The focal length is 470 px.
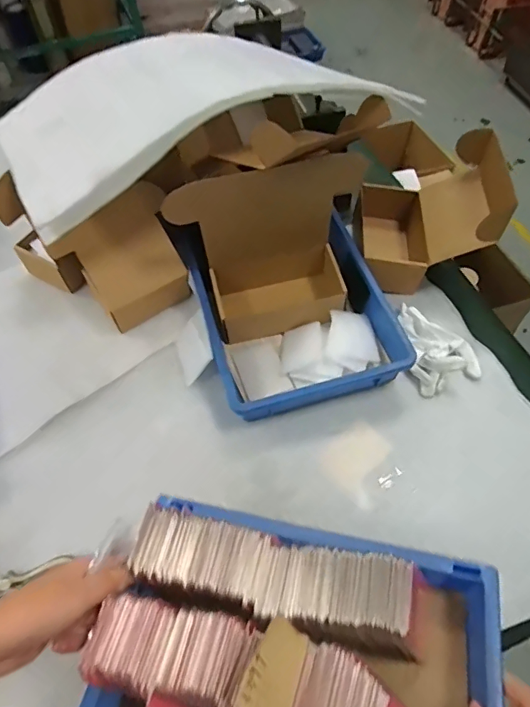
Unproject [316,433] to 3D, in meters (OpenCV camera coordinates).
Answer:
(0.068, 0.104, 0.619)

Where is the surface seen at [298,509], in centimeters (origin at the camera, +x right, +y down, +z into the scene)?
(4.1, 19.0, 57.7)

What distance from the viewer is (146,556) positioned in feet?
1.265

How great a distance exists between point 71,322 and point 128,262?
0.131 m

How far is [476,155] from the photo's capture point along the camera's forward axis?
0.715 m

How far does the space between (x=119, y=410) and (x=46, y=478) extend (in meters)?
0.119

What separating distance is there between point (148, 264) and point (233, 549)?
43.4 centimetres

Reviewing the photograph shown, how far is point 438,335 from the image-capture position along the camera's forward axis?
0.672m

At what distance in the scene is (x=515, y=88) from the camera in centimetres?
222.5

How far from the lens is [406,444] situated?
0.610 metres

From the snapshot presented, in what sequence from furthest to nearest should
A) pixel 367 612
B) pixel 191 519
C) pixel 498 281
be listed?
pixel 498 281
pixel 191 519
pixel 367 612

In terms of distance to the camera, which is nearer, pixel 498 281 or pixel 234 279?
pixel 234 279

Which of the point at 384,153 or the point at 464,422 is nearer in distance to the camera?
the point at 464,422

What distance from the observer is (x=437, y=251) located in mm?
696

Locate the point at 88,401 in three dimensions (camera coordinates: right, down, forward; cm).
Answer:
(-24.1, 6.5, 64.5)

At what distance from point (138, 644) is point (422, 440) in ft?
1.339

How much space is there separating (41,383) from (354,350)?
0.431m

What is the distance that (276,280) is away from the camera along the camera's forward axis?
735 millimetres

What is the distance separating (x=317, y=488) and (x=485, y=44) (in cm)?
264.3

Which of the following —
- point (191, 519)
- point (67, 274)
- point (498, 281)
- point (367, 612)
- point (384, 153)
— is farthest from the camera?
point (384, 153)

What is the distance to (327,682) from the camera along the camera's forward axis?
0.334 metres

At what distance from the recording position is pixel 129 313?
0.691 meters

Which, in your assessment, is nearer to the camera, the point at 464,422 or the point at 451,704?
the point at 451,704
